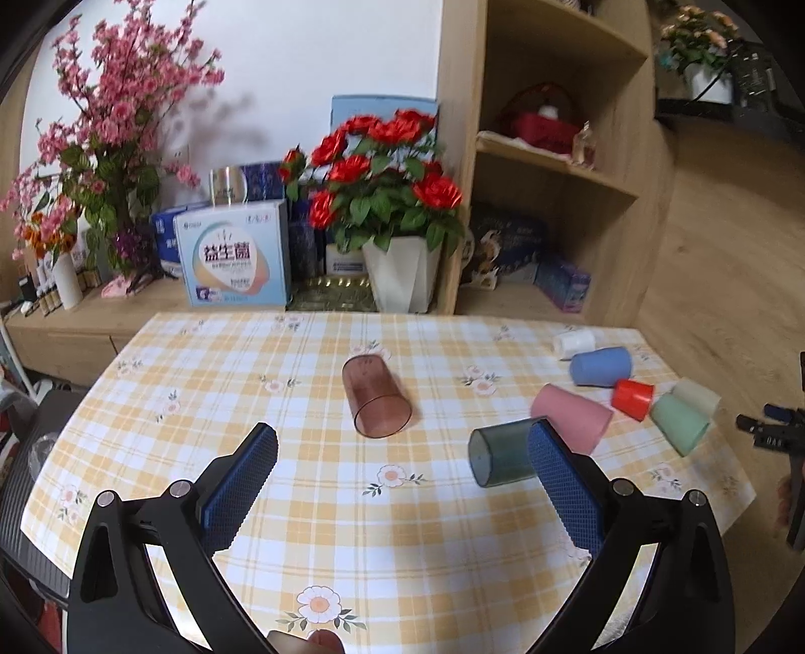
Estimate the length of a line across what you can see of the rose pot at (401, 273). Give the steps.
Real size ≈ 13.6 cm
Opposite edges: (369, 274), (435, 274)
Size in pixels = 435 − 369 = 66 px
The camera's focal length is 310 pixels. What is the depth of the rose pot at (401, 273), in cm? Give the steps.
Distance from the camera = focal length × real size / size in pixels = 310 × 13.6 / 66 = 63.9 cm
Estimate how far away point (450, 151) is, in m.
0.545
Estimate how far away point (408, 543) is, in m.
0.250
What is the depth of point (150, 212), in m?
0.718
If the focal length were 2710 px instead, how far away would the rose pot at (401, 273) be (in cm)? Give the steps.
Distance from the camera = focal length × real size / size in pixels = 2710 × 13.6 / 66 = 558.4 cm
